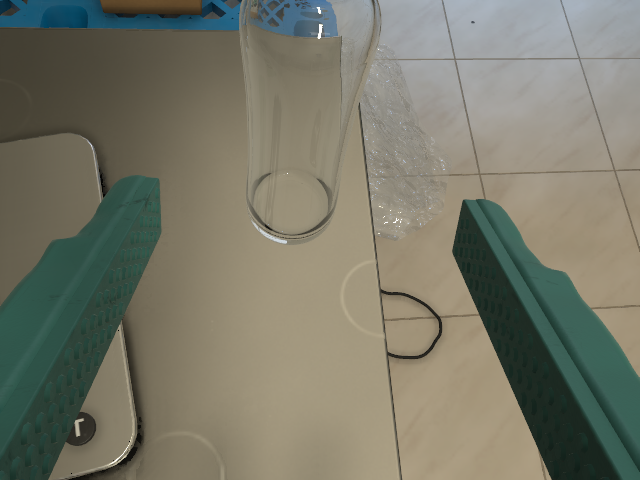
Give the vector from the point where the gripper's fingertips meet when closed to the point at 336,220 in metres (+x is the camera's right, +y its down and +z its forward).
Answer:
(0.014, -0.007, 0.256)

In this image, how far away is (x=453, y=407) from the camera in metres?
1.179

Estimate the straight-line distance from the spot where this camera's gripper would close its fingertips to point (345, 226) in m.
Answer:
0.256

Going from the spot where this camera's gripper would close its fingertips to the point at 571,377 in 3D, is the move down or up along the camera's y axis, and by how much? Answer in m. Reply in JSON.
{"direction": "down", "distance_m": 0.029}

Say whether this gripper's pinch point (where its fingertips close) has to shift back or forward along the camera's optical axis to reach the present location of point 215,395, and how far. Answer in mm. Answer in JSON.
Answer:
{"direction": "forward", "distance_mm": 201}

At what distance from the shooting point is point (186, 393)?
1.208ft

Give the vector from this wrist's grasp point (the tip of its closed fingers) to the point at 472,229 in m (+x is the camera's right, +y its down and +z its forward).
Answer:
(0.041, 0.004, -0.012)

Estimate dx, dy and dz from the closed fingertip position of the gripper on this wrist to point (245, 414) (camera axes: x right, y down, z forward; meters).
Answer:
(-0.042, 0.111, 0.198)

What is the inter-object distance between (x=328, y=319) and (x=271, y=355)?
0.142 feet

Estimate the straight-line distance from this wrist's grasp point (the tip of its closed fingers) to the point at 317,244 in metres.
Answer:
0.248

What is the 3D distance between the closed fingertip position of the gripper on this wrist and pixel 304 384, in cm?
23.0

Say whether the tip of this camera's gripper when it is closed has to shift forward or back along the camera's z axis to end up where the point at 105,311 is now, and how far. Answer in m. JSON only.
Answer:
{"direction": "back", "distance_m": 0.048}

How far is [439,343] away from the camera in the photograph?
48.37 inches

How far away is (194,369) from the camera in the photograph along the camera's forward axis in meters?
0.374

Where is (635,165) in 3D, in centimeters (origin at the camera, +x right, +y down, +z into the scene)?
(74.7, -17.6, 145.1)

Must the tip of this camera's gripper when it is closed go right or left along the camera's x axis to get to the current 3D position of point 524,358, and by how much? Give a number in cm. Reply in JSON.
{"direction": "right", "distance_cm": 4.1}

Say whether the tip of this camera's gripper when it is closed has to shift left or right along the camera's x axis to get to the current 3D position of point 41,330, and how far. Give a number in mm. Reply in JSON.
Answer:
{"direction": "left", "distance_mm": 43}

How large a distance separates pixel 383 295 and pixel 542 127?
0.596m

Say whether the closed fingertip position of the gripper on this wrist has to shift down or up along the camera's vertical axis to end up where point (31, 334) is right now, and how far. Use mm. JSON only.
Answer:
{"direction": "down", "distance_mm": 22}
